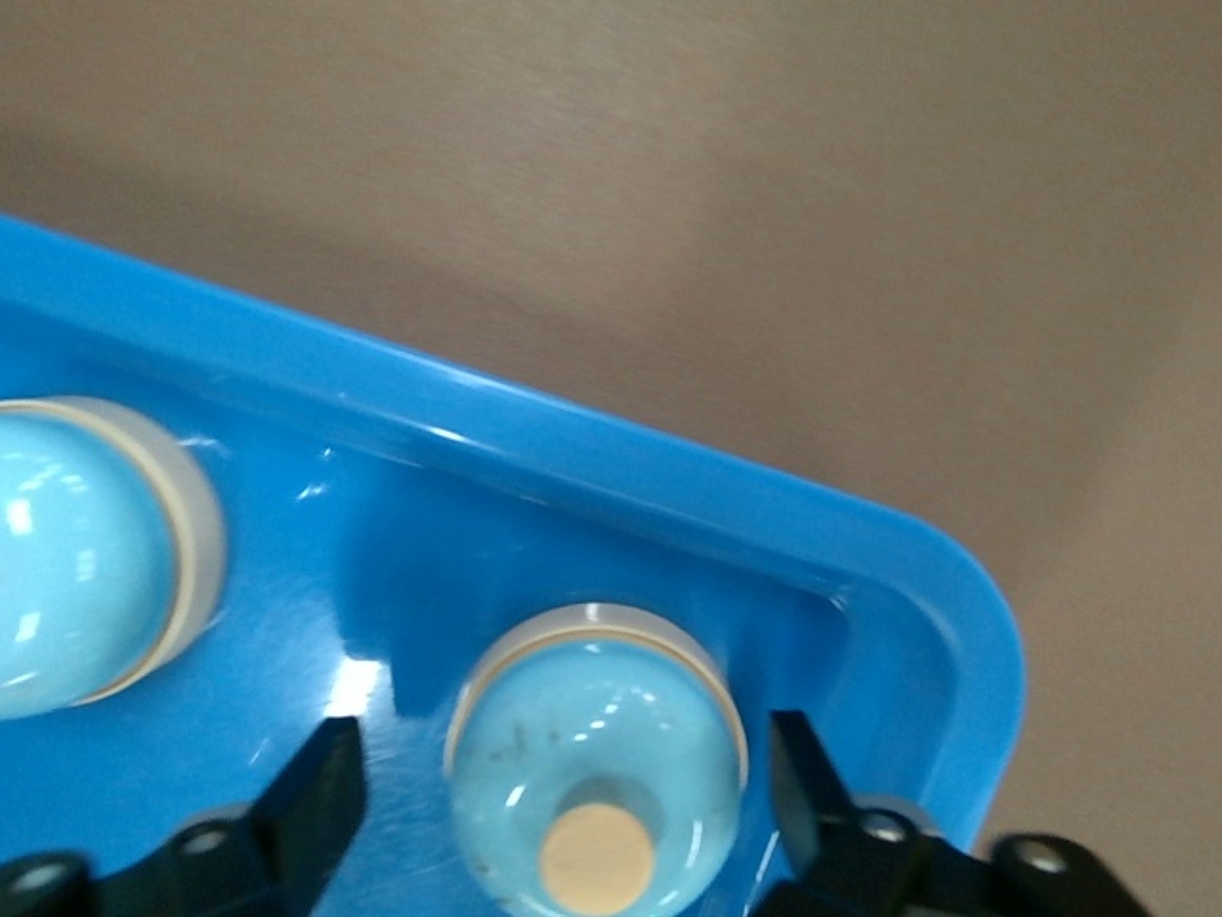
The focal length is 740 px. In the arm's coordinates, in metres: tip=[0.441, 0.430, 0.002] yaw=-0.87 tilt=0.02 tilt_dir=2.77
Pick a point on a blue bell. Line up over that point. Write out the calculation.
Blue bell: at (594, 755)
Spot straight below the gripper: (566, 730)
Error right in the picture ≈ 0.007 m
Error up in the picture ≈ 0.012 m, ignoring height (the point only appears below the landing spot because of the viewpoint)
Picture right, in the arm's axes = (cos(yaw), sin(yaw)) = (cos(-0.87), sin(-0.87)) = (0.645, -0.764)
Picture up, in the arm's axes = (-sin(yaw), cos(yaw)) = (0.764, 0.645)
Move = error right × picture right + error up × picture up = 0.007 × (0.645, -0.764) + 0.012 × (0.764, 0.645) = (0.014, 0.002) m
Target = tip + move = (0.441, 0.430) + (0.014, 0.002) = (0.455, 0.432) m
Length of the move = √(0.014² + 0.002²) = 0.014 m
Lined up already (within 0.02 m)? 0.014 < 0.02, so yes
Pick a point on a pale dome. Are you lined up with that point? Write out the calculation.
Pale dome: at (84, 556)
Spot straight below the gripper: (566, 730)
Error right in the picture ≈ -0.081 m
Error up in the picture ≈ 0.048 m
Picture right, in the arm's axes = (cos(yaw), sin(yaw)) = (cos(-0.87), sin(-0.87)) = (0.645, -0.764)
Picture up, in the arm's axes = (-sin(yaw), cos(yaw)) = (0.764, 0.645)
Move = error right × picture right + error up × picture up = -0.081 × (0.645, -0.764) + 0.048 × (0.764, 0.645) = (-0.016, 0.093) m
Target = tip + move = (0.441, 0.430) + (-0.016, 0.093) = (0.425, 0.523) m
Length of the move = √((-0.016)² + 0.093²) = 0.094 m
Lined up (within 0.02 m)? 0.094 ≥ 0.02, so no
